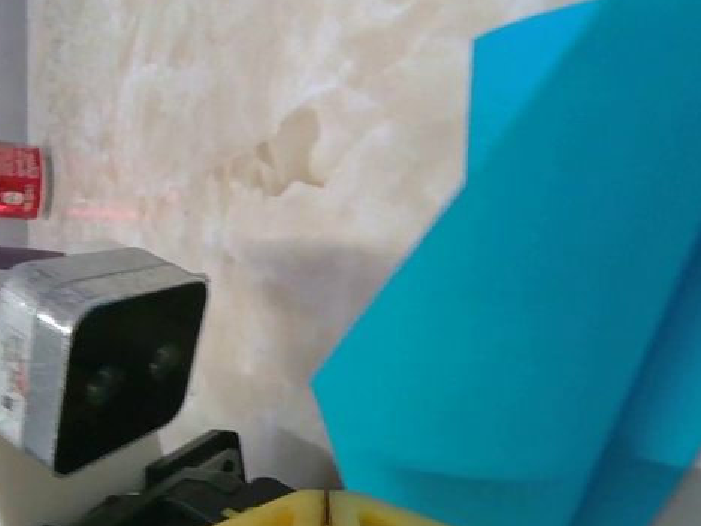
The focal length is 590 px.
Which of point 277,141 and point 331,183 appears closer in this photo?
point 331,183

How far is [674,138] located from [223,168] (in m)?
0.177

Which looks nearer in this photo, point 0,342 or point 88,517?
point 0,342

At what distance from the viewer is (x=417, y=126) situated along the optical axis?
0.493 ft

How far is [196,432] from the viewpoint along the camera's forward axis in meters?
0.259

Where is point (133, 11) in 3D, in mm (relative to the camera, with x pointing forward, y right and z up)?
(328, -121, 140)

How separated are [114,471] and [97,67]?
1.032ft

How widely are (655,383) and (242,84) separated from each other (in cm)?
17.8

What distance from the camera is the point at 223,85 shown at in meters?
0.238

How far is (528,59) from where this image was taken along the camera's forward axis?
0.124 meters

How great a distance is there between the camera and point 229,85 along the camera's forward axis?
0.234 m

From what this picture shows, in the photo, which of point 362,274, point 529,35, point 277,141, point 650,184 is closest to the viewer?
point 650,184

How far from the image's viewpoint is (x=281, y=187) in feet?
0.662

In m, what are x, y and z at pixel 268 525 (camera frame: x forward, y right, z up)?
(0.077, -0.011, -0.035)

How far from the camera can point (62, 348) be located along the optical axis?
0.108 meters

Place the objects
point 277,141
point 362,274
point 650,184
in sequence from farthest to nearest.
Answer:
point 277,141 > point 362,274 > point 650,184

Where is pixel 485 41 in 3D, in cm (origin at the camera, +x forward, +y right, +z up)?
(13.3, 3.0, 4.9)

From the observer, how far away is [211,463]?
0.181 m

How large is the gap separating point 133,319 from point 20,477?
0.051m

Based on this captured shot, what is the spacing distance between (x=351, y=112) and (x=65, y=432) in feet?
0.369

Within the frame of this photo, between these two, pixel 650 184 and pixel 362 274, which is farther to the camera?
pixel 362 274

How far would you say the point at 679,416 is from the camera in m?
0.099

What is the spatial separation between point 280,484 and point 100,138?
0.304 metres
